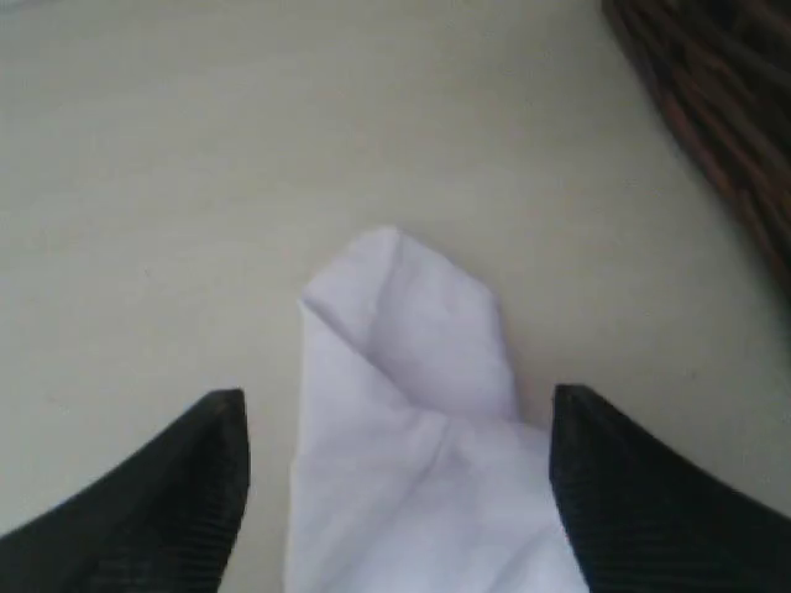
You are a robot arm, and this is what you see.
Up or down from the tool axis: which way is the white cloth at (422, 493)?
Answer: Down
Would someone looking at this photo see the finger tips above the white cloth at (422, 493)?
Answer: Yep
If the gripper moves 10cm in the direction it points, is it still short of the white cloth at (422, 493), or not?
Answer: Nope
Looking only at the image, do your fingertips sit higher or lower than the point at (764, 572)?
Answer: Higher
